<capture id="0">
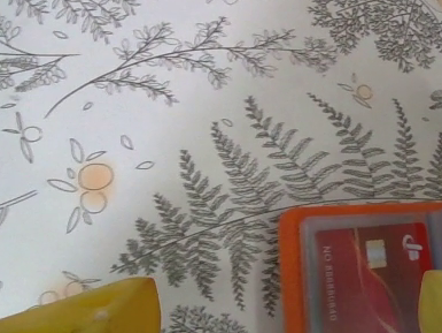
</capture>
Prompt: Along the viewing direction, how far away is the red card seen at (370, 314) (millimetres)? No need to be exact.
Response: About 170 mm from the camera.

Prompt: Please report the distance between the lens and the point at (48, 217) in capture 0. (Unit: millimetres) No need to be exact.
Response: 185 mm from the camera.

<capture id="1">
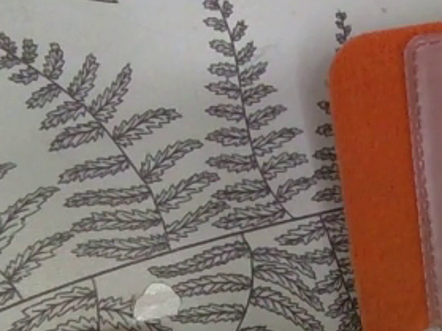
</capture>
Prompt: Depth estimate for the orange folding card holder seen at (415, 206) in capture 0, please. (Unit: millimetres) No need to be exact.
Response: Maybe 189 mm.

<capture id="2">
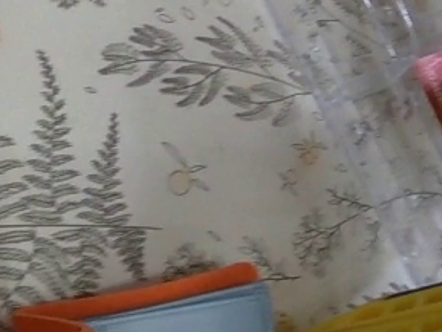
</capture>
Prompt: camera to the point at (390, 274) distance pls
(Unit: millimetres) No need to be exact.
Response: That's 257 mm.

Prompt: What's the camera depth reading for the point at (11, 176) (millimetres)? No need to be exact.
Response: It's about 154 mm away.

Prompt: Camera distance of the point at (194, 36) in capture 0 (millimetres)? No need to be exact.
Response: It's 203 mm away.

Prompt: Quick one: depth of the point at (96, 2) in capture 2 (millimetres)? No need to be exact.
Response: Depth: 177 mm.

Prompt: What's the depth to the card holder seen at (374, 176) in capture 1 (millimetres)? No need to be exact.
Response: Around 93 mm.

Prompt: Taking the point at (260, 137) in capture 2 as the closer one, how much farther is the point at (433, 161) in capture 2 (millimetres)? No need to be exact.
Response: Close to 76 mm.

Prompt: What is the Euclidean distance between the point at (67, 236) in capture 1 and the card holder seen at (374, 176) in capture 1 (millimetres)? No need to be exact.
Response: I'd say 51 mm.

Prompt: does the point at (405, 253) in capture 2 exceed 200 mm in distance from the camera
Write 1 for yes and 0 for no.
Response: 1

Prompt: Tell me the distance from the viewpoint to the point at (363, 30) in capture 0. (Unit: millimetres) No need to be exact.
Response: Roughly 212 mm from the viewpoint.

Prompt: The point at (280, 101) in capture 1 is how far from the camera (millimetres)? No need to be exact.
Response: I'd say 105 mm.

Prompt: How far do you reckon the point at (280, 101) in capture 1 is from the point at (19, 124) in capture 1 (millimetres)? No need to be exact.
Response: Around 43 mm, point to point.

